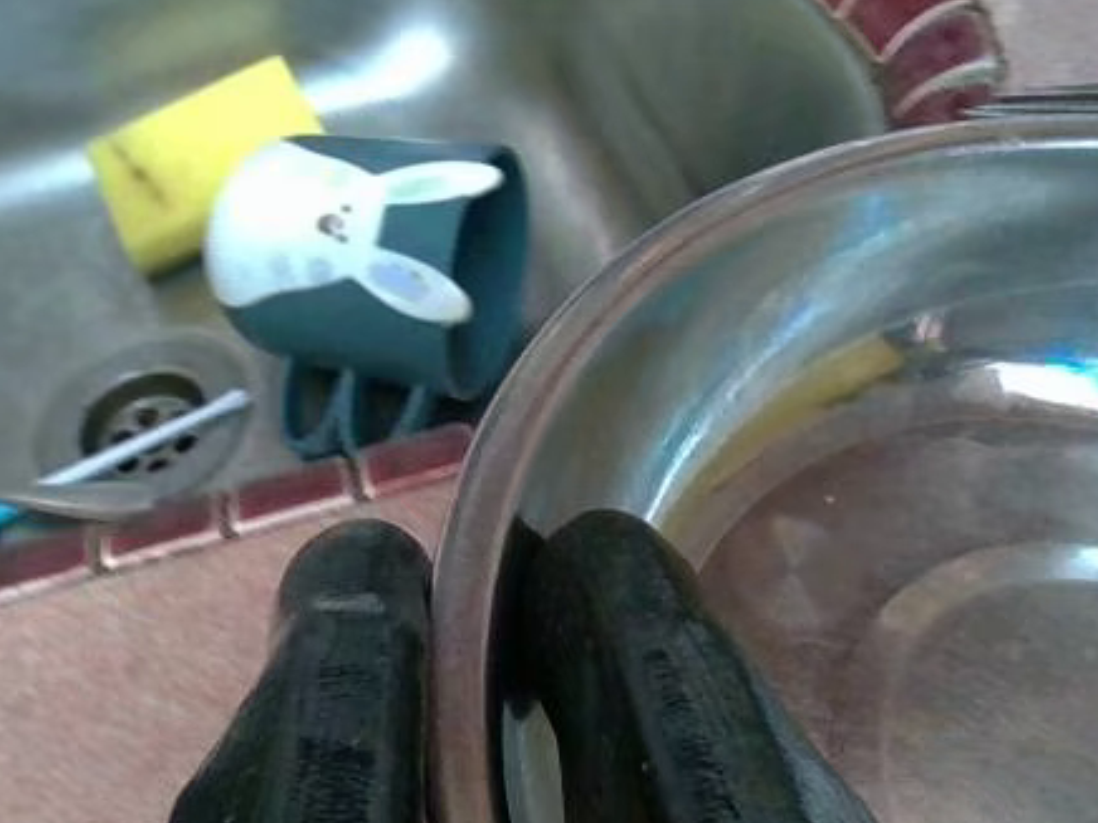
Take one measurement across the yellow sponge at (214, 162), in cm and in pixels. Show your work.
True size: about 9.2 cm
Endpoints: (113, 213), (313, 113)
Size in the image = sqrt((313 - 113)^2 + (213 - 113)^2) = 224 px
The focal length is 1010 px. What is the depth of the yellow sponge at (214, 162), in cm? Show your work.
Depth = focal length * true size / size in the image = 1010 * 9.2 / 224 = 41.5 cm
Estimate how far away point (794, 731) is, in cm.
6.7
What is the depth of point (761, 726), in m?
0.07
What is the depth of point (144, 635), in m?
0.14
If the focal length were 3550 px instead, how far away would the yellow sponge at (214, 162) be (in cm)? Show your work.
Depth = focal length * true size / size in the image = 3550 * 9.2 / 224 = 145.8 cm
